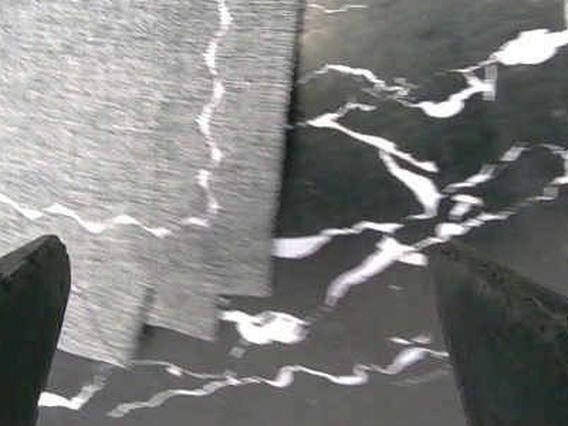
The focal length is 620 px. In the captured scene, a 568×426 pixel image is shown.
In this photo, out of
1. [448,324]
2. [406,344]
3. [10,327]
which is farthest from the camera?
[406,344]

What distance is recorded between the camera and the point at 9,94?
7.22 inches

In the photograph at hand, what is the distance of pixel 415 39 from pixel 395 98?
17 mm

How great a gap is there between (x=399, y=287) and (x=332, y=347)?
1.15 inches

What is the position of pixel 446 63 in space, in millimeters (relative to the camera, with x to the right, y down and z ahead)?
(43, -40, 163)

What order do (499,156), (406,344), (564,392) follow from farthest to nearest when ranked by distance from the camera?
(406,344) → (499,156) → (564,392)

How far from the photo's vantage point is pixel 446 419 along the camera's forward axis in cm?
19.8

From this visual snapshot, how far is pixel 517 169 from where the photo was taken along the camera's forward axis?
0.555 feet

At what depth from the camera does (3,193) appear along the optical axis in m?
0.195

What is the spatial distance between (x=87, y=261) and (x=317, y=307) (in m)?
0.075

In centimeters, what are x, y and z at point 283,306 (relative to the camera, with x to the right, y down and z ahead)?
(0.0, 2.9, 19.4)

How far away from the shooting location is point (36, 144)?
0.187 m

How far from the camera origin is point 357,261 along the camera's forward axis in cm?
18.5

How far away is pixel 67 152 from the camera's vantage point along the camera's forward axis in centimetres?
18.6

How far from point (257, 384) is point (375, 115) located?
96 millimetres

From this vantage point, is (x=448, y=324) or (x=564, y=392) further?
(x=448, y=324)

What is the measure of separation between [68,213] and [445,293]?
117 mm

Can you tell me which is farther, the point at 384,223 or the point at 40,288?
the point at 384,223

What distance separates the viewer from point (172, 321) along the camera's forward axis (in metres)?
0.201

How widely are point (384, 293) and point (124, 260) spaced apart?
3.23 inches

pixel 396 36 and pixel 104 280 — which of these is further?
pixel 104 280

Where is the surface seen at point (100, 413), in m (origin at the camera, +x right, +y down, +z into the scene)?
(-0.065, 0.071, 0.218)

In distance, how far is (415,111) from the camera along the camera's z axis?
0.168 metres
